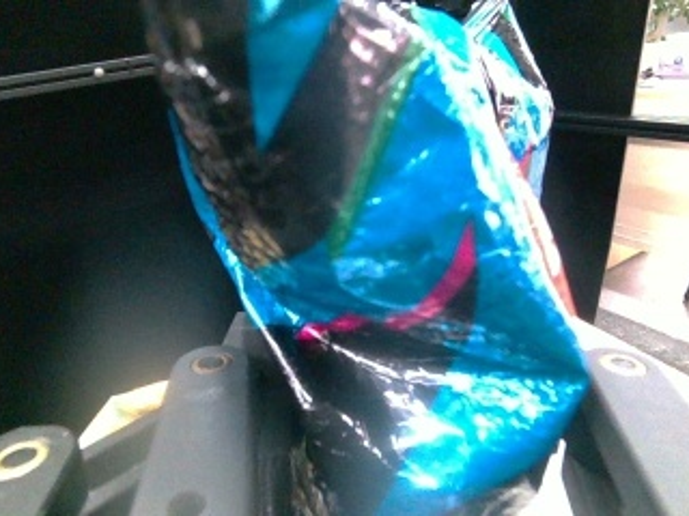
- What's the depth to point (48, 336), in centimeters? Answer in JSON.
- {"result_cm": 108.8}
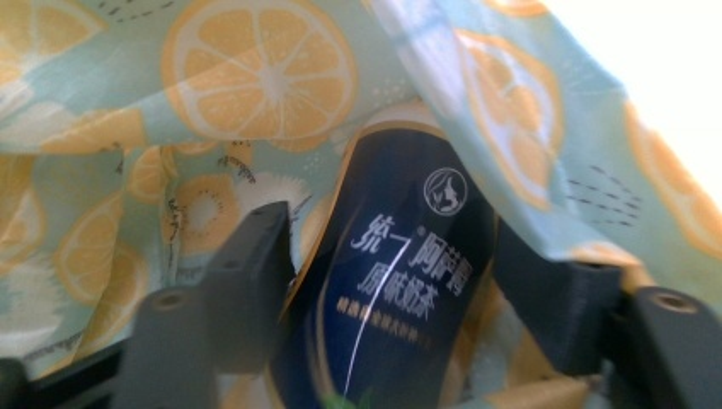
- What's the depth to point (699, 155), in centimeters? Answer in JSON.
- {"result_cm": 14.8}
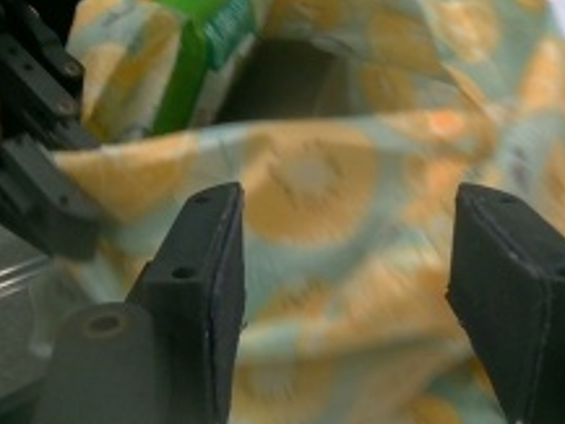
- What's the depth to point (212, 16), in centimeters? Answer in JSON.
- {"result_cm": 22.2}
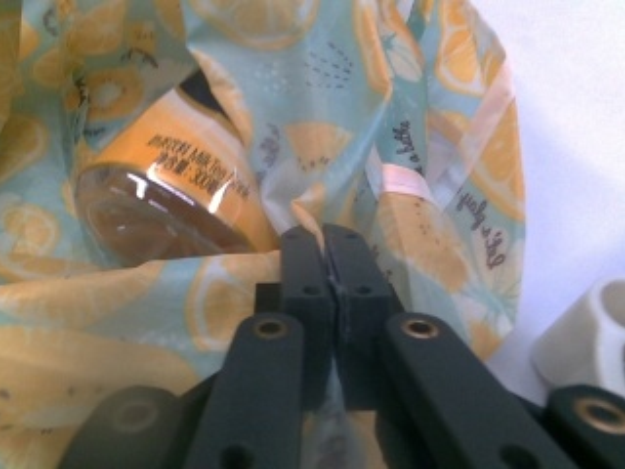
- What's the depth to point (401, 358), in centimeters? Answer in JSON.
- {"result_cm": 6.3}
